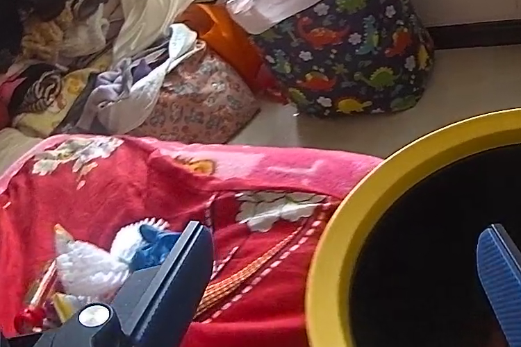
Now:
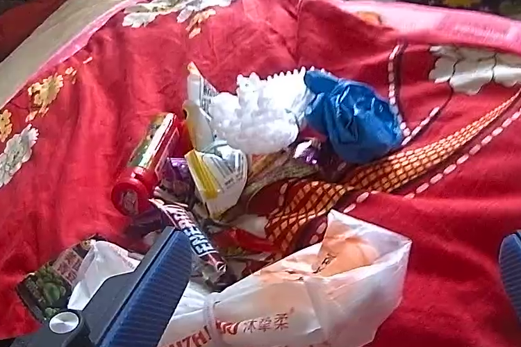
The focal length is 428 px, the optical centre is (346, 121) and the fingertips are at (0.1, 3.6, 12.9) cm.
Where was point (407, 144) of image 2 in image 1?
[213, 278]
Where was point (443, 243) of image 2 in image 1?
out of view
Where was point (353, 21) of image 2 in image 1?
[183, 175]
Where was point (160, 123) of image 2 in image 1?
[48, 268]
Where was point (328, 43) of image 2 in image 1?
[167, 195]
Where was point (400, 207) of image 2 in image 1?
[192, 331]
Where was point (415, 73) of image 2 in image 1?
[225, 217]
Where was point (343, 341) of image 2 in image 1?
out of view
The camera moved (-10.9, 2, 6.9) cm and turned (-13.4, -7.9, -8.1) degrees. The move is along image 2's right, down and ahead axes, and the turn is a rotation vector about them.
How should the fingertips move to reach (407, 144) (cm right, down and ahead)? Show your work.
In image 1: (213, 278)
Lens distortion: too large to triangulate
Depth ≈ 26.5 cm
Right of the camera = (x - centre x) · depth / focal length = (407 - 346) · 26.5 / 428 = 3.8 cm
Down from the camera = (y - centre y) · depth / focal length = (144 - 121) · 26.5 / 428 = 1.4 cm
Offset = (right, down, depth) - fingertips = (3.8, 1.4, 26.5) - (0.1, 3.6, 12.9) = (3.7, -2.2, 13.6) cm
Is that point where the fingertips would close? no
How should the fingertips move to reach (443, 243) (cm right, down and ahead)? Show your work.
In image 1: out of view, so can't triangulate
Depth ≈ 20.5 cm
Right of the camera ≈ 4.9 cm
Down from the camera ≈ 6.2 cm
Offset = (right, down, depth) - fingertips = (4.9, 6.2, 20.5) - (0.1, 3.6, 12.9) = (4.8, 2.6, 7.6) cm
Is that point where the fingertips would close? no
